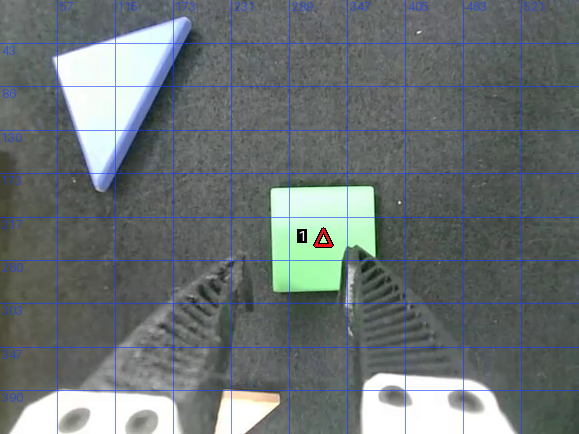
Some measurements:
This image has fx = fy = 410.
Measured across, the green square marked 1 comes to 3.6 centimeters.
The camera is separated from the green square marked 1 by 14.0 centimeters.
